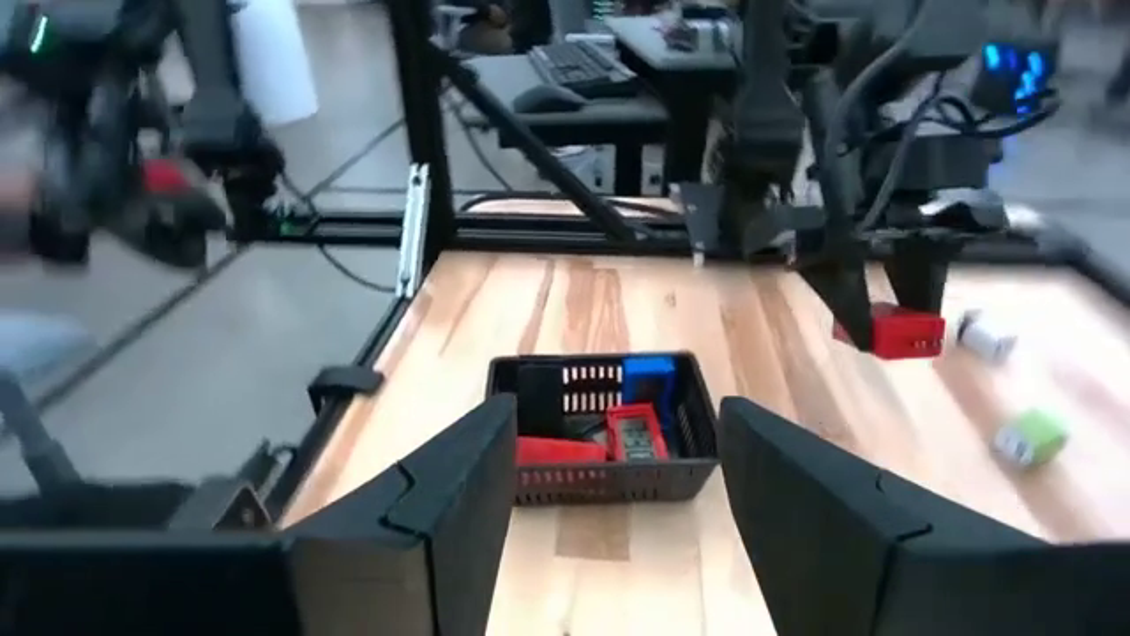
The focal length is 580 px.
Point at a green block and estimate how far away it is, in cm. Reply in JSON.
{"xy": [1030, 442], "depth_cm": 39.7}
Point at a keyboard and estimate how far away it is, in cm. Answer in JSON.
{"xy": [574, 64], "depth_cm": 116.0}
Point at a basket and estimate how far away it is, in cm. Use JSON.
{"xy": [610, 483], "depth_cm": 36.7}
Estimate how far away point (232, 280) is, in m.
2.42
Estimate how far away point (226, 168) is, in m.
0.68
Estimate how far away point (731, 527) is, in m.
0.37
